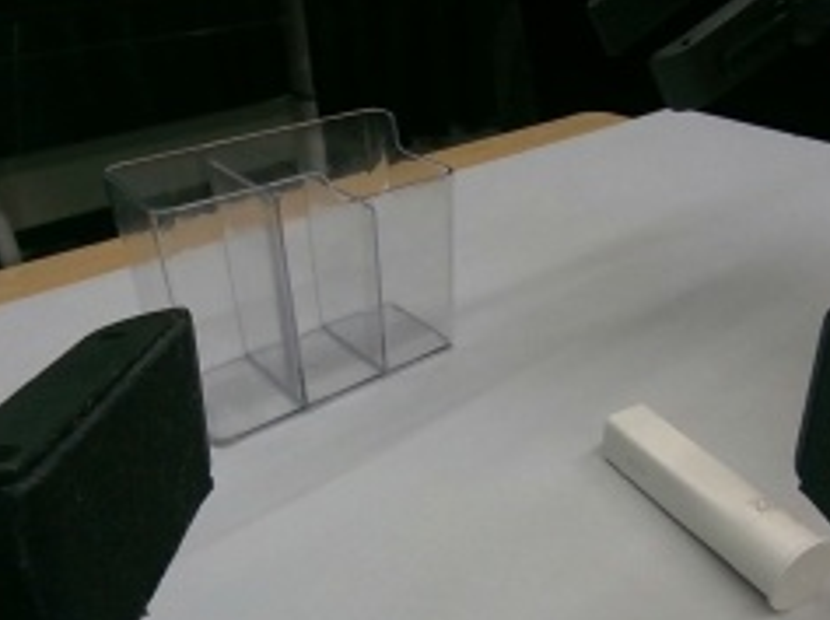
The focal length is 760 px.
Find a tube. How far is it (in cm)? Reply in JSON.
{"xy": [719, 506], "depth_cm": 24.7}
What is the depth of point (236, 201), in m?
0.269
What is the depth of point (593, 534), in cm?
26.7
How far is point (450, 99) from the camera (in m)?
2.775
